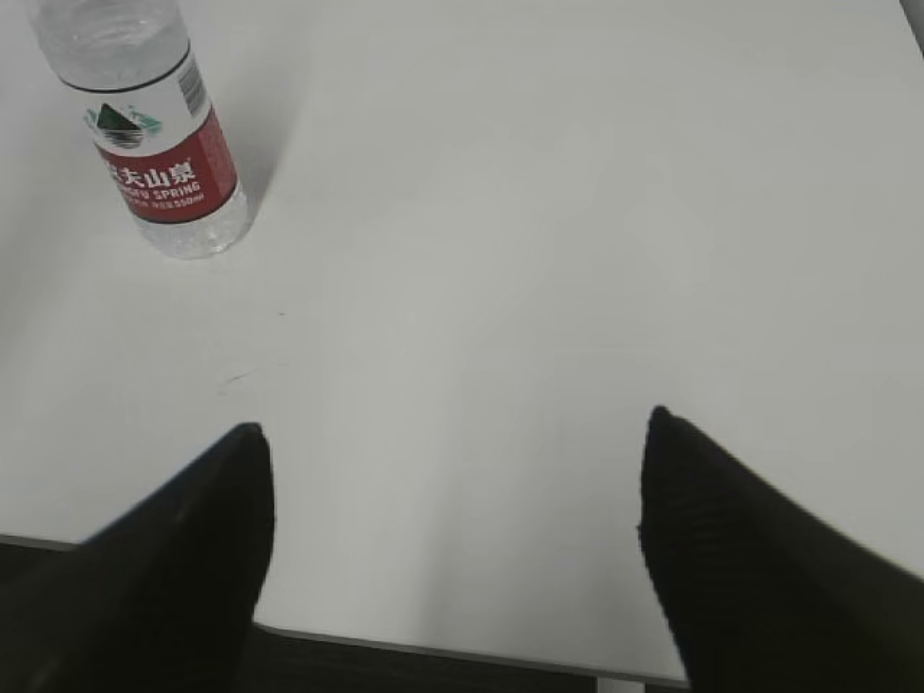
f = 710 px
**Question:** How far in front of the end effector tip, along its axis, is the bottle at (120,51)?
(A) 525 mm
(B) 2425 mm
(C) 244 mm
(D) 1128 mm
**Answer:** (C)

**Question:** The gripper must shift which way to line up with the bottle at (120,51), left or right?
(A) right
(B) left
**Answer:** (B)

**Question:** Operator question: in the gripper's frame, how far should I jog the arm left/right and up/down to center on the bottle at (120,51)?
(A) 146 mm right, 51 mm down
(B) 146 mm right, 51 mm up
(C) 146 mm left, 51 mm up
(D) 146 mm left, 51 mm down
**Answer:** (C)

